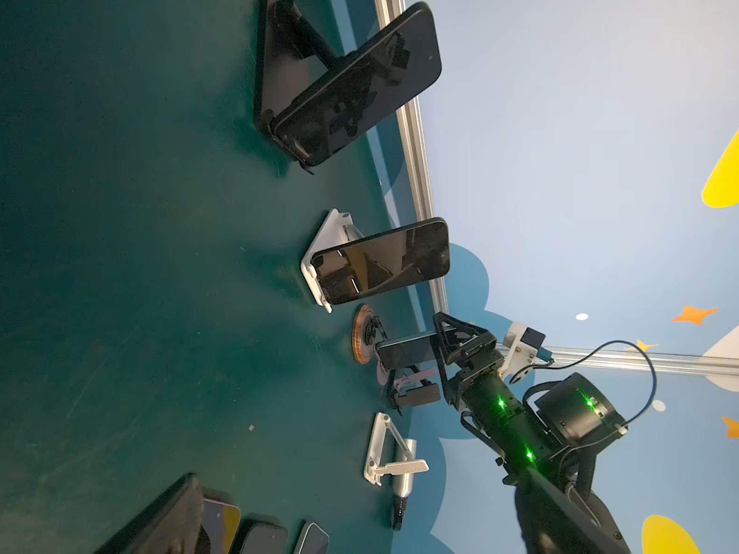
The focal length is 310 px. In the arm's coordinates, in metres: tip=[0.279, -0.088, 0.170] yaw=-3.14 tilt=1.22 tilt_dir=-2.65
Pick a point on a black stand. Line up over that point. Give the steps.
Black stand: at (280, 68)
Going straight down, the gripper lands at: (58, 416)
Offset right in the image ≈ 0.154 m
Offset up in the image ≈ 0.254 m
Image right, in the arm's axes = (cos(yaw), sin(yaw)) = (cos(-3.14), sin(-3.14)) = (-1.000, -0.002)
Image up, in the arm's axes = (-sin(yaw), cos(yaw)) = (0.002, -1.000)
Move = offset right × image right + offset up × image up = 0.154 × (-1.000, -0.002) + 0.254 × (0.002, -1.000) = (-0.153, -0.254) m
New position = tip + move = (0.279, -0.088) + (-0.153, -0.254) = (0.126, -0.342) m
Length of the move = √((-0.153)² + (-0.254)²) = 0.297 m
Already lined up (within 0.02 m)? 0.297 ≥ 0.02, so no
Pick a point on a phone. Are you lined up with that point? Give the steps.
Phone: at (408, 351)
Going straight down, the gripper lands at: (58, 416)
Offset right in the image ≈ 0.367 m
Offset up in the image ≈ -0.018 m (measured parallel to the ground, though from here the point appears above the landing spot)
Image right, in the arm's axes = (cos(yaw), sin(yaw)) = (cos(-3.14), sin(-3.14)) = (-1.000, -0.002)
Image up, in the arm's axes = (-sin(yaw), cos(yaw)) = (0.002, -1.000)
Move = offset right × image right + offset up × image up = 0.367 × (-1.000, -0.002) + (-0.018) × (0.002, -1.000) = (-0.367, 0.017) m
New position = tip + move = (0.279, -0.088) + (-0.367, 0.017) = (-0.088, -0.071) m
Length of the move = √((-0.367)² + 0.017²) = 0.367 m
Lined up (within 0.02 m)? 0.367 ≥ 0.02, so no
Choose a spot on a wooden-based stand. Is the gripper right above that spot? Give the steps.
Wooden-based stand: at (359, 333)
Going straight down, the gripper lands at: (58, 416)
Offset right in the image ≈ 0.355 m
Offset up in the image ≈ 0.005 m
Image right, in the arm's axes = (cos(yaw), sin(yaw)) = (cos(-3.14), sin(-3.14)) = (-1.000, -0.002)
Image up, in the arm's axes = (-sin(yaw), cos(yaw)) = (0.002, -1.000)
Move = offset right × image right + offset up × image up = 0.355 × (-1.000, -0.002) + 0.005 × (0.002, -1.000) = (-0.355, -0.006) m
New position = tip + move = (0.279, -0.088) + (-0.355, -0.006) = (-0.076, -0.094) m
Length of the move = √((-0.355)² + (-0.006)²) = 0.355 m
Lined up (within 0.02 m)? 0.355 ≥ 0.02, so no
